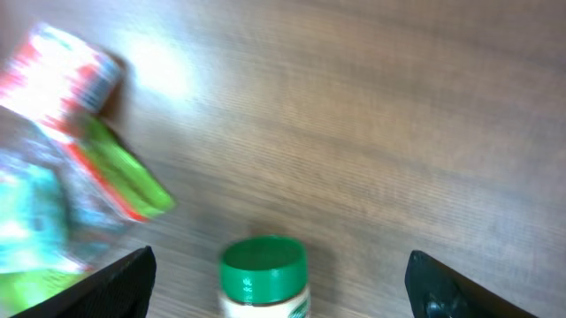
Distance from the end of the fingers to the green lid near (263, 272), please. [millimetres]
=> 99 millimeters
